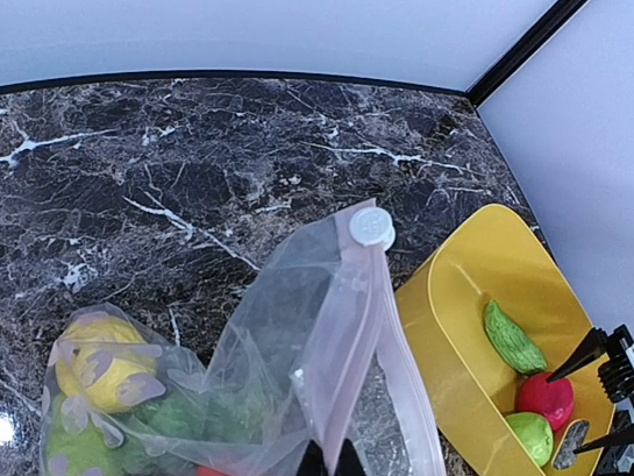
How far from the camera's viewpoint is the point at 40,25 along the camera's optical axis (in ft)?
1.079

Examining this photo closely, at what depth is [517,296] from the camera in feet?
1.523

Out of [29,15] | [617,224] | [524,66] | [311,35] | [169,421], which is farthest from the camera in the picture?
[524,66]

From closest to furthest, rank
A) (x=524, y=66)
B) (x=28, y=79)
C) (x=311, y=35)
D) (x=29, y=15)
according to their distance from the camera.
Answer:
1. (x=29, y=15)
2. (x=28, y=79)
3. (x=311, y=35)
4. (x=524, y=66)

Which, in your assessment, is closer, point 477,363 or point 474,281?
point 477,363

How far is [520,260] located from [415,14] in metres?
0.391

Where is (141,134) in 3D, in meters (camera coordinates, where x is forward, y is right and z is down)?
(0.404, -0.195, -0.115)

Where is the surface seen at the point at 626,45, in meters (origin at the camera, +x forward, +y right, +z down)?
(0.492, 0.536, -0.337)

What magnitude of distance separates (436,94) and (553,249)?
1.240 ft

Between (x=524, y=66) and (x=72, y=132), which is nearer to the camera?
(x=72, y=132)

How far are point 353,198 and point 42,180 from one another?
355mm

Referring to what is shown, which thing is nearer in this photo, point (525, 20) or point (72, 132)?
point (72, 132)

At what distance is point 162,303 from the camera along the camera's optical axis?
34.1 cm

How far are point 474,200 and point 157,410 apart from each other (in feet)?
1.729

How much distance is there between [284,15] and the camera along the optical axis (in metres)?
0.470

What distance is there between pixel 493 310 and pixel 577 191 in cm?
36.4

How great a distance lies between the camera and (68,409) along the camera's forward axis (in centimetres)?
22.4

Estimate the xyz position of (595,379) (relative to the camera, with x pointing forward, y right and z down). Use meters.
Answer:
(0.401, 0.354, 0.180)

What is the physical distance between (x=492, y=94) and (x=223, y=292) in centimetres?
70.3

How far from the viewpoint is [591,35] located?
1.784 feet

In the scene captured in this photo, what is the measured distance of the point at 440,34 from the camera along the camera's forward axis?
23.14 inches

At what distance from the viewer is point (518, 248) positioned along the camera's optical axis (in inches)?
17.23

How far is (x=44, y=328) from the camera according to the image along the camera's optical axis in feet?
0.934
